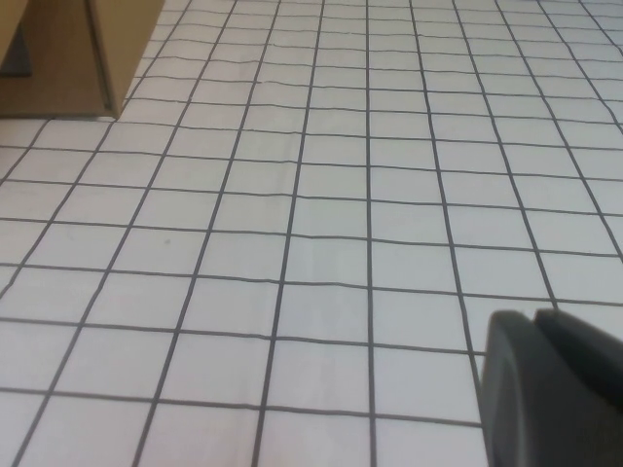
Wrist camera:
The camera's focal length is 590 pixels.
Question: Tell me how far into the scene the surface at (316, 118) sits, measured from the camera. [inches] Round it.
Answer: 18 inches.

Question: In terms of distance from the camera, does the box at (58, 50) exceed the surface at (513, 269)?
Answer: Yes.

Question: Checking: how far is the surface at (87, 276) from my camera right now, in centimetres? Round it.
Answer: 32 centimetres.

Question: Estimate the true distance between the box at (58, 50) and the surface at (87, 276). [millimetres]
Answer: 185 millimetres.

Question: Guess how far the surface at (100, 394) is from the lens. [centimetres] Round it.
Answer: 26 centimetres.

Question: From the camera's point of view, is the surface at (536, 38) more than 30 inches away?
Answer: No.

